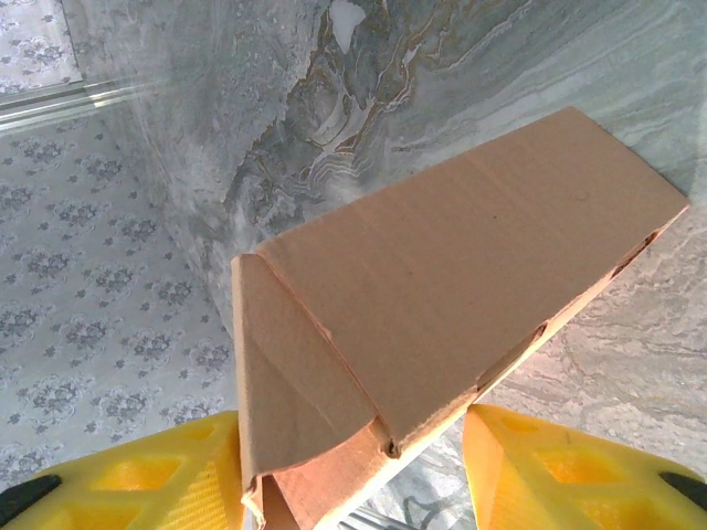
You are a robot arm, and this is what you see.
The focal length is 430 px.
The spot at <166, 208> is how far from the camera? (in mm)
It's roughly 583 mm from the lens.

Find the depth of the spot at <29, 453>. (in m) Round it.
I'd estimate 0.53 m.

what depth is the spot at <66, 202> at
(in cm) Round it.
I'd say 65 cm.

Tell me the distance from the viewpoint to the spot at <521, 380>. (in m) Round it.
Estimated at 0.19 m.

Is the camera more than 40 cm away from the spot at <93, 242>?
Yep.

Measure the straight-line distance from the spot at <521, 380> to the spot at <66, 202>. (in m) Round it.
I get 0.70 m.

